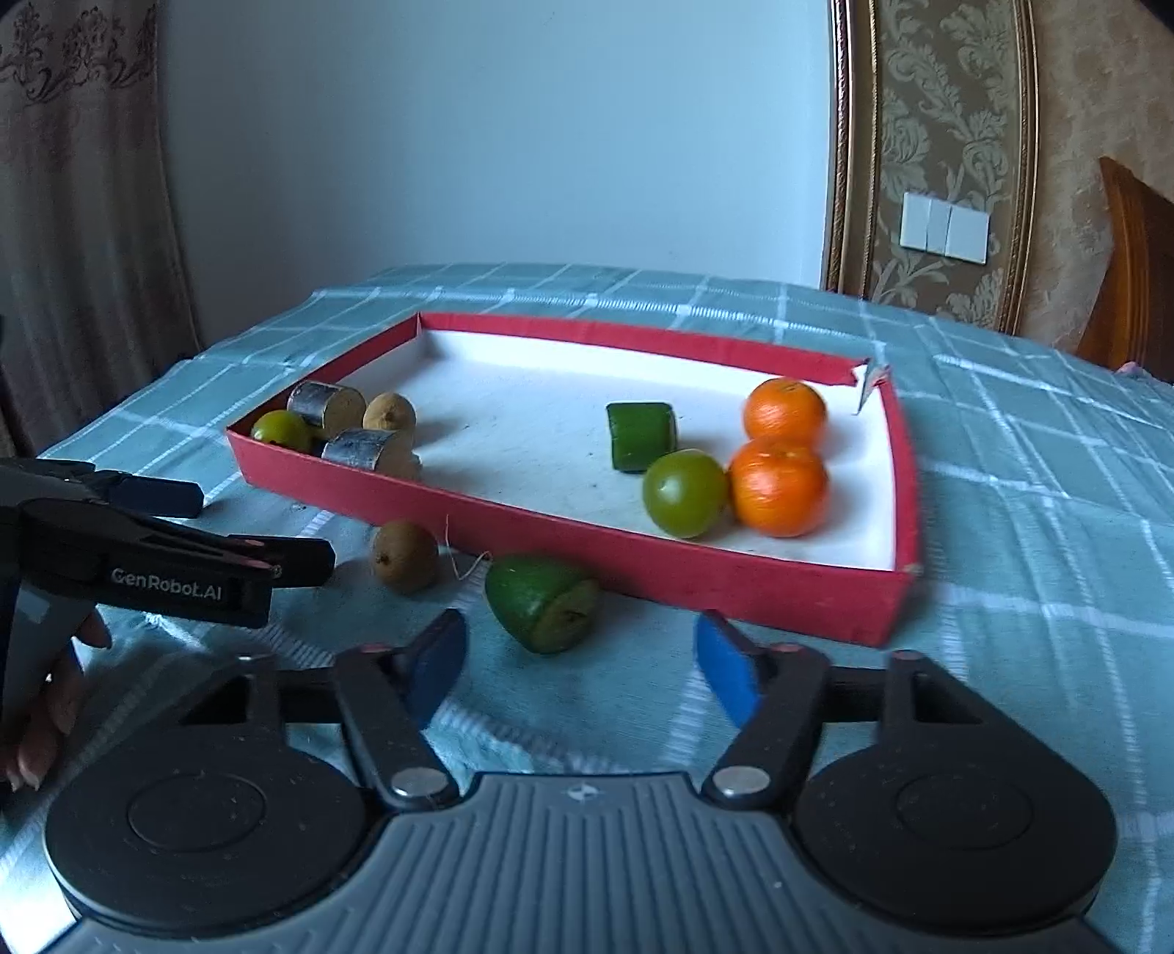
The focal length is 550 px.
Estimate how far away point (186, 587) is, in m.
0.12
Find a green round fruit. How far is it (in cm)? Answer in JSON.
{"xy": [684, 492], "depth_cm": 20.7}
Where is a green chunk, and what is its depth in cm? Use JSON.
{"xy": [640, 435], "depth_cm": 24.4}
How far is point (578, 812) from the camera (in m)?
0.05
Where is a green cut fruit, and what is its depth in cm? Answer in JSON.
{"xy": [544, 602], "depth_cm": 16.2}
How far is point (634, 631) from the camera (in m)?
0.18
